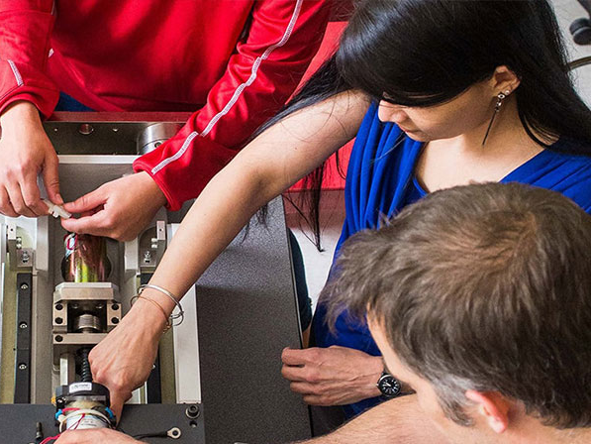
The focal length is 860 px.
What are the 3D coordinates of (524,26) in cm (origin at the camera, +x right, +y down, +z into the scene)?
(27, -23, 102)

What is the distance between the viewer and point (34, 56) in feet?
4.69

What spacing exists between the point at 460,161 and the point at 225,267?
18.8 inches

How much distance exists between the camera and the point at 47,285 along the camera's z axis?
1.26 meters

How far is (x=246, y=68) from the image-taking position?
1.47 m

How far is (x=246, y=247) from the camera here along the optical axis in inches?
60.5

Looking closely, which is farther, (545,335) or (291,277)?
(291,277)

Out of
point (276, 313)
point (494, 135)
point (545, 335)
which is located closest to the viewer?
point (545, 335)

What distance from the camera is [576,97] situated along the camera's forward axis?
1.14 meters

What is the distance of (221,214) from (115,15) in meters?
0.44

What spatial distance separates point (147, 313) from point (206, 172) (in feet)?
1.06

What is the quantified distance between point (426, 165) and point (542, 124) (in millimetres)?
206

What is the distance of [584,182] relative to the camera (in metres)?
1.12

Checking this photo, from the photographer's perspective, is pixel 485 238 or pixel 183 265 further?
pixel 183 265

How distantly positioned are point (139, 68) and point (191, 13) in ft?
0.54

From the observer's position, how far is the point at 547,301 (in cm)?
74

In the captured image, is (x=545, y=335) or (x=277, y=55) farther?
(x=277, y=55)

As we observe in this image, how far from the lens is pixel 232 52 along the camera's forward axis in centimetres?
155

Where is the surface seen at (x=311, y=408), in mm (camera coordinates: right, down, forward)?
(26, 305, 1401)

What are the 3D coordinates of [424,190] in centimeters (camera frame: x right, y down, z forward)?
(19, -5, 128)

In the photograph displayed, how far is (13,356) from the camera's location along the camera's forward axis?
1.16 meters

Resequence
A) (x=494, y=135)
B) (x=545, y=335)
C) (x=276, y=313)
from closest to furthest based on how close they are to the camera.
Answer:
(x=545, y=335) → (x=494, y=135) → (x=276, y=313)

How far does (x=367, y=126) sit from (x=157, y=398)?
1.70 feet
